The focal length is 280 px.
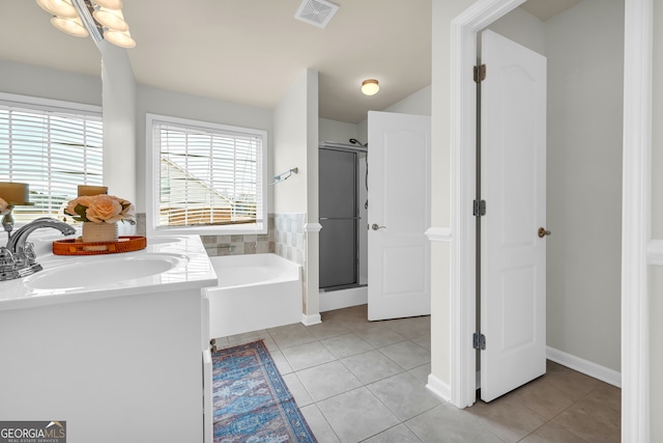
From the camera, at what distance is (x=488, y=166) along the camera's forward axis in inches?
59.2

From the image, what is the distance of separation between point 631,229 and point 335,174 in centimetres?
281

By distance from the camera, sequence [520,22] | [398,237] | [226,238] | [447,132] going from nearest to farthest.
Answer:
[447,132]
[520,22]
[398,237]
[226,238]

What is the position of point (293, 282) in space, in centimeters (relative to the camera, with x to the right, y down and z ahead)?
(-36, 59, 271)

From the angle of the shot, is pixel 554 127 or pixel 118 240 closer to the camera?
pixel 118 240

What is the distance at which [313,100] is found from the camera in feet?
8.87

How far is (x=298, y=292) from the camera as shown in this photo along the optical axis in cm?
273

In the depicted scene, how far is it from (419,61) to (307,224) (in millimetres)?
1793

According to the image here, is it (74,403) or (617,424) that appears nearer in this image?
(74,403)

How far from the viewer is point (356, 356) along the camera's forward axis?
205 centimetres

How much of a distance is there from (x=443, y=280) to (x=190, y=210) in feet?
9.52

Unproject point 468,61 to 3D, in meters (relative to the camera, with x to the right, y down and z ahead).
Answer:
(0.71, -0.83, 1.47)

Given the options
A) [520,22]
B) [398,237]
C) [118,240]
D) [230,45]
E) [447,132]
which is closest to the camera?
[118,240]

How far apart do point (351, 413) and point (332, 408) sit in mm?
110

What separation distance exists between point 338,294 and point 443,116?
2.19 metres

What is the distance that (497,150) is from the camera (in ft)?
5.03

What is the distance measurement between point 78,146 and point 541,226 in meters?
2.42

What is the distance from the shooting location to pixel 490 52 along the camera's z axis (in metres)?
1.49

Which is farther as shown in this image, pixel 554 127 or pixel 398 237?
pixel 398 237

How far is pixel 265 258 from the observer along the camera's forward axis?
3576 mm

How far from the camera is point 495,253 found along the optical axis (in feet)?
5.03

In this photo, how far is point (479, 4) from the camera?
1.36 metres

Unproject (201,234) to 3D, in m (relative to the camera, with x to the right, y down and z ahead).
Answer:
(-1.51, 0.16, 3.28)
